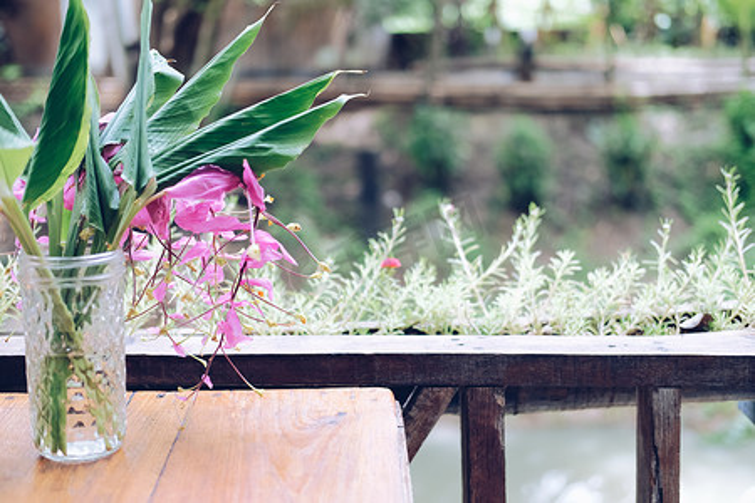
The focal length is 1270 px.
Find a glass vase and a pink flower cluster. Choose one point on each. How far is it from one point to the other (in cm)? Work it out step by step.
Glass vase: pixel (74, 352), depth ≈ 86.4 cm
Pink flower cluster: pixel (210, 250), depth ≈ 92.5 cm
Offset across the image ≈ 11.0 cm
Depth offset = 92.5 − 86.4 = 6.1 cm
Distance = √(offset across the image² + depth offset²) = √(11.0² + 6.1²) = 12.6 cm
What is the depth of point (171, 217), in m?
0.90
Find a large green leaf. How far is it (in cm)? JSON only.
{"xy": [260, 146], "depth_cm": 86.7}
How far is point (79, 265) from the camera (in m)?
0.85
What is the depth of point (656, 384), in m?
1.05
